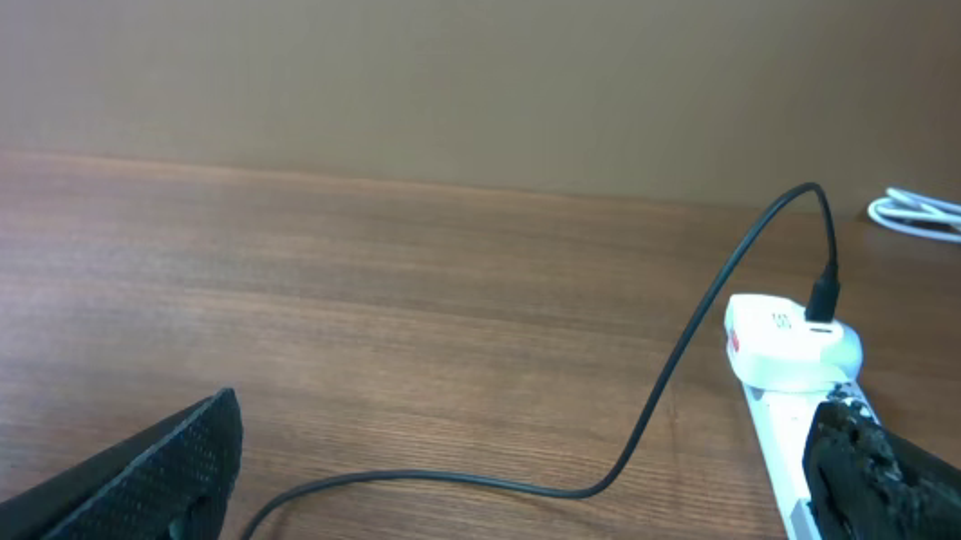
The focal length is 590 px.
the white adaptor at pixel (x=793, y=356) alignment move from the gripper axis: Right 6 inches and down 5 inches.
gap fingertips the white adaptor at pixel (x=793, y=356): 11 inches.
